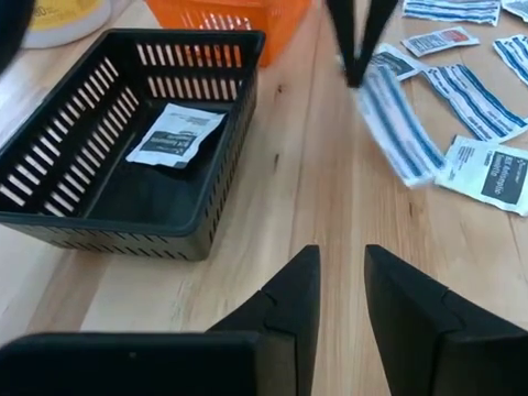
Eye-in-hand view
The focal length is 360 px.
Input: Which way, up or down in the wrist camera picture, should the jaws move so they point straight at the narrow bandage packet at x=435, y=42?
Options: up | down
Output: up
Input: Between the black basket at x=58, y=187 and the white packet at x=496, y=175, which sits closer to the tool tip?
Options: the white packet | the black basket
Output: the white packet
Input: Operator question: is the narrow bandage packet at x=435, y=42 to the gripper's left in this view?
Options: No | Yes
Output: No
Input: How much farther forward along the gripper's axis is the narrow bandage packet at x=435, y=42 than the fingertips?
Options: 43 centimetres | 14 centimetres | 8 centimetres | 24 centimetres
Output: 24 centimetres
